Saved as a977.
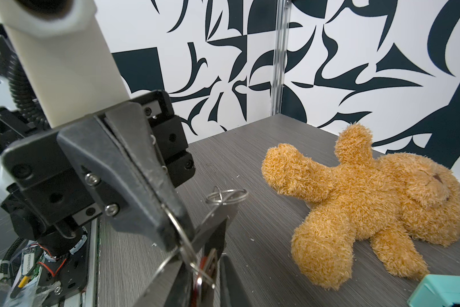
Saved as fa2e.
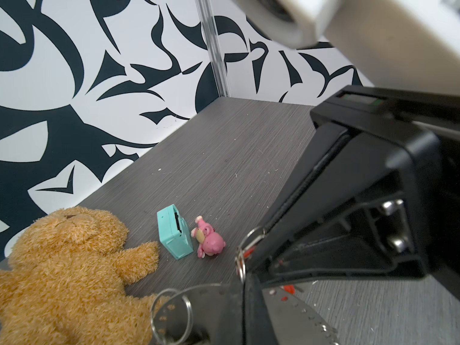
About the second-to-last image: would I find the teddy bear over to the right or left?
right
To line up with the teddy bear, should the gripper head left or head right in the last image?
left
